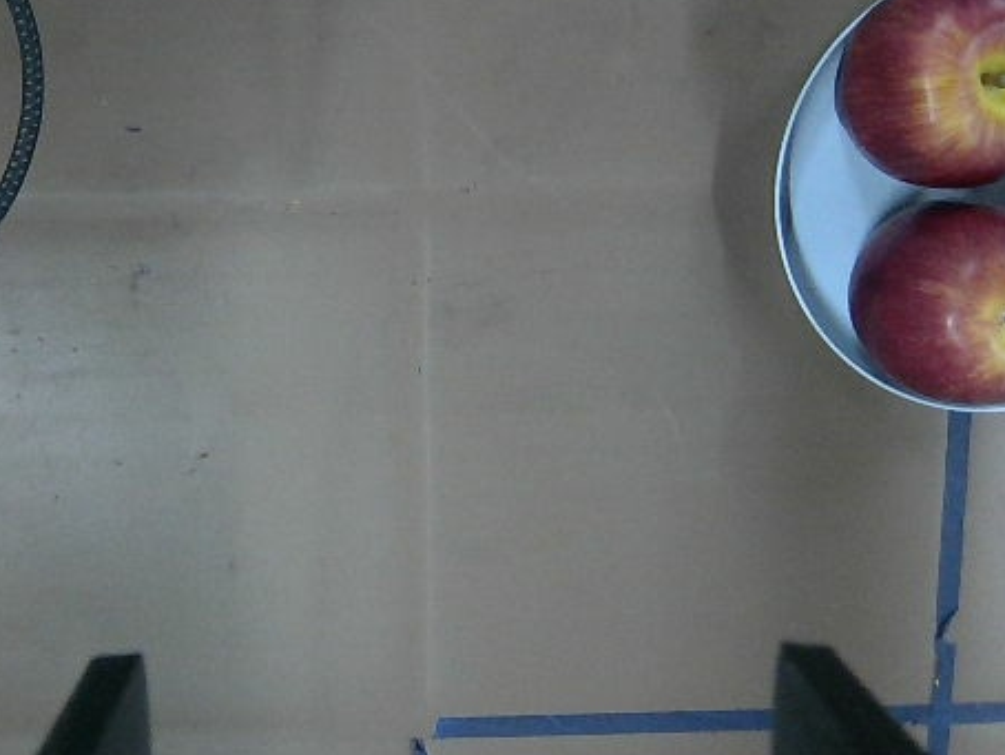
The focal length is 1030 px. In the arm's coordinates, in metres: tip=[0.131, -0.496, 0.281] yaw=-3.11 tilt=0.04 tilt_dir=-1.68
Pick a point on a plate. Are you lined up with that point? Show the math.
Plate: pixel (833, 193)
Going straight down, the gripper lands at: (404, 391)
Gap right in the image: about 0.179 m
Gap up in the image: about 0.080 m
Image right, in the arm's axes = (cos(yaw), sin(yaw)) = (cos(-3.11), sin(-3.11)) = (-1.000, -0.032)
Image up, in the arm's axes = (-sin(yaw), cos(yaw)) = (0.032, -1.000)
Move = gap right * image right + gap up * image up = 0.179 * (-1.000, -0.032) + 0.080 * (0.032, -1.000) = (-0.176, -0.086) m
New position = tip + move = (0.131, -0.496) + (-0.176, -0.086) = (-0.045, -0.582) m
Length of the move = sqrt((-0.176)^2 + (-0.086)^2) = 0.196 m
Lined up (within 0.02 m)? 0.196 >= 0.02, so no
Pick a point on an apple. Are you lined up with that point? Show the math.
Apple: pixel (961, 69)
Going straight down, the gripper lands at: (404, 391)
Gap right in the image: about 0.195 m
Gap up in the image: about 0.121 m
Image right, in the arm's axes = (cos(yaw), sin(yaw)) = (cos(-3.11), sin(-3.11)) = (-1.000, -0.032)
Image up, in the arm's axes = (-sin(yaw), cos(yaw)) = (0.032, -1.000)
Move = gap right * image right + gap up * image up = 0.195 * (-1.000, -0.032) + 0.121 * (0.032, -1.000) = (-0.191, -0.127) m
New position = tip + move = (0.131, -0.496) + (-0.191, -0.127) = (-0.060, -0.623) m
Length of the move = sqrt((-0.191)^2 + (-0.127)^2) = 0.229 m
Lined up (within 0.02 m)? 0.229 >= 0.02, so no
